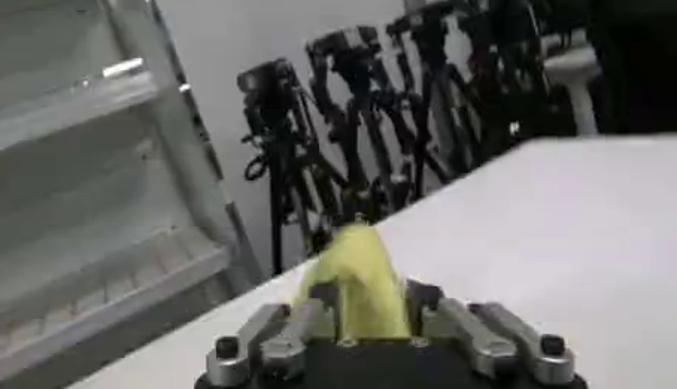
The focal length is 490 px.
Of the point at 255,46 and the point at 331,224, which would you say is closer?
the point at 331,224

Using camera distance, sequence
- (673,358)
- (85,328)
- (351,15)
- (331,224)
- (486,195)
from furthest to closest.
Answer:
(351,15) → (331,224) → (85,328) → (486,195) → (673,358)

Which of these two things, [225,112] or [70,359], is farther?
[225,112]

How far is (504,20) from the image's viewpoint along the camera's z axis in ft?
4.779

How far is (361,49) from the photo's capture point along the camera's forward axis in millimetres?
1279

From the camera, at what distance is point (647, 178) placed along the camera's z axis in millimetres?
500

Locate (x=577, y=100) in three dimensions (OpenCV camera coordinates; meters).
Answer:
(0.719, -0.283, 1.454)

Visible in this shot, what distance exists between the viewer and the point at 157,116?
1231 millimetres

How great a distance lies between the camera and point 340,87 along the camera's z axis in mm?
1414

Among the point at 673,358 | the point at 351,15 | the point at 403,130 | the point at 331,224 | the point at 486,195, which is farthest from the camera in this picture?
the point at 351,15

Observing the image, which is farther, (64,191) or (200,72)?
(200,72)

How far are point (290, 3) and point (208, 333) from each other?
1.380 m

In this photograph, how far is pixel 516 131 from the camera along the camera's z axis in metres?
1.333

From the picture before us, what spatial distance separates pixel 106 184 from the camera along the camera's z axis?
1.230m

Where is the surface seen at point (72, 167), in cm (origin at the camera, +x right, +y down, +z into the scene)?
(-64.7, -6.6, 119.6)

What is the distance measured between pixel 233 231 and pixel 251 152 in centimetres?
67.9

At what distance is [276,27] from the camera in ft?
5.312

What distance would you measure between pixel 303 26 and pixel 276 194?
690 millimetres

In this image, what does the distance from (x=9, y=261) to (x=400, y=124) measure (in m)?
1.047

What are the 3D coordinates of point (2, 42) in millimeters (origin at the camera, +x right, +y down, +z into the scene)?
(-801, -363, 1157)

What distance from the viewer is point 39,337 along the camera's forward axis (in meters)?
0.874

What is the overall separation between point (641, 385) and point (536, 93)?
4.349 feet

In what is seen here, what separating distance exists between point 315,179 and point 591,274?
0.758 metres
